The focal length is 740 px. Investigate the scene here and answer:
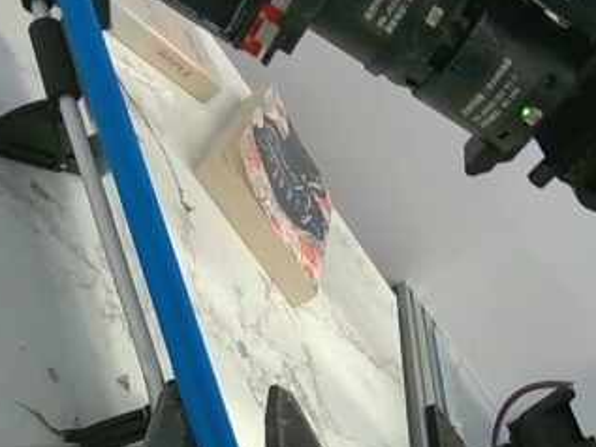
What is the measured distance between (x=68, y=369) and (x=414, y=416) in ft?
1.523

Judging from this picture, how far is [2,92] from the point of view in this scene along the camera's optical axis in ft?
1.211

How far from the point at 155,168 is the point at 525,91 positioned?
0.813 ft

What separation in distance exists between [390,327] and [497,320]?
239mm

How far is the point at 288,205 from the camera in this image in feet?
1.945

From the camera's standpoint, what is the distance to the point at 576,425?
586mm

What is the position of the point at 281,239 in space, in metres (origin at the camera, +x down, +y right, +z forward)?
(0.013, -0.013, 0.542)

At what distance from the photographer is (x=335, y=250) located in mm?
729

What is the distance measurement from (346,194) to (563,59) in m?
0.549

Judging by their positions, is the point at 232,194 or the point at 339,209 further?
the point at 339,209

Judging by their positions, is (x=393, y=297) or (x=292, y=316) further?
(x=393, y=297)

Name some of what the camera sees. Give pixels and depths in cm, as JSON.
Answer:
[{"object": "small patterned card", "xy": [275, 192], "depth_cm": 57.5}]

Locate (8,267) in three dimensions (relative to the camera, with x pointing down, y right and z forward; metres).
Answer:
(0.019, -0.123, 0.306)

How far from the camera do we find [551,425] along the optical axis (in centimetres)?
60.0

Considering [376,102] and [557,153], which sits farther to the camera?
[376,102]

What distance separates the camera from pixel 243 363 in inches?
17.62

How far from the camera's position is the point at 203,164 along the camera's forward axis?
0.527 meters

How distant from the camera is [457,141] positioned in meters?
0.824
